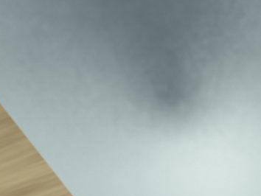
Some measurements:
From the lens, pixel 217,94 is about 135 mm away.
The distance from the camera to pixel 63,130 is 144 mm.
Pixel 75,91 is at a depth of 140 mm.
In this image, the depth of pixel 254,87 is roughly 133 mm.
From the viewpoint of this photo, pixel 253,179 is 141 mm away.
